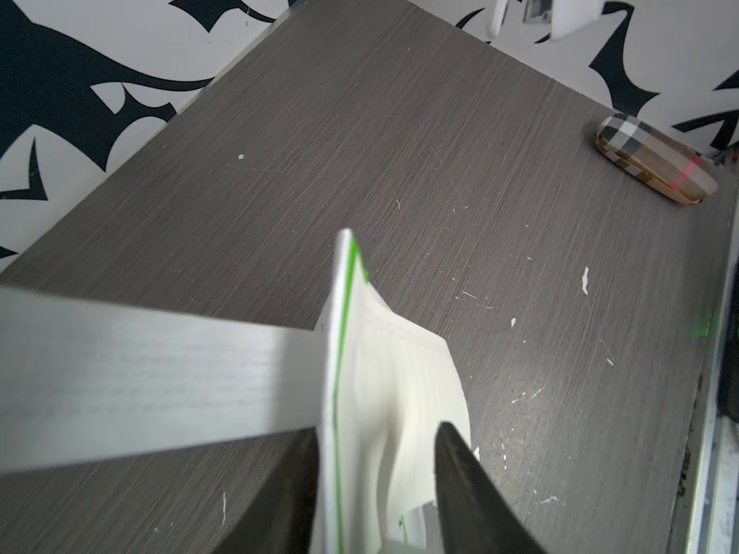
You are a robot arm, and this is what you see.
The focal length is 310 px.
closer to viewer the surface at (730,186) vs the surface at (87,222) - the surface at (87,222)
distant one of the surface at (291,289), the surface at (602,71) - the surface at (602,71)
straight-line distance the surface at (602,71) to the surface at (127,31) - 68.6 cm
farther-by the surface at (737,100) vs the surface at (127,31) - 10.3 cm
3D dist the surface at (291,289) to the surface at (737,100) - 69.0 cm
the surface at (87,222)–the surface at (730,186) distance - 86.1 cm
